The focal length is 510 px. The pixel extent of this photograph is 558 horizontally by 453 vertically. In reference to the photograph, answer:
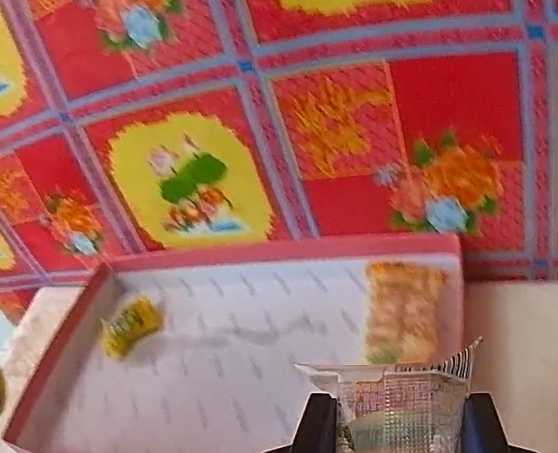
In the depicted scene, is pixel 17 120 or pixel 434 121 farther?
pixel 17 120

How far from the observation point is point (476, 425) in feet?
0.305

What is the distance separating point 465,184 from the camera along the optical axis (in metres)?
0.270

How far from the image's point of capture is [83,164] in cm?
35.9

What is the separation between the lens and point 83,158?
0.356 m

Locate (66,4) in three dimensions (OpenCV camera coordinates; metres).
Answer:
(-0.137, -0.136, 0.278)

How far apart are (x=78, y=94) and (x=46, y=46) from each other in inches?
1.60

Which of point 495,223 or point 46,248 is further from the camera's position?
point 46,248

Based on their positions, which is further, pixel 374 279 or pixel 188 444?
pixel 374 279

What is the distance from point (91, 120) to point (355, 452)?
0.962ft

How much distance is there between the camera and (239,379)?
0.302 m

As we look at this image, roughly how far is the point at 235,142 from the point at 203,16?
3.14 inches

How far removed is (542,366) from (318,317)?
0.461 feet

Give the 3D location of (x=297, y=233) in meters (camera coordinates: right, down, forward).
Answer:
(0.012, 0.005, 0.336)

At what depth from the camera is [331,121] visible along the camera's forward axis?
0.902 ft

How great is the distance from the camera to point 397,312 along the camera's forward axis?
271mm

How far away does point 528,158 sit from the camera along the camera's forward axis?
0.805 ft
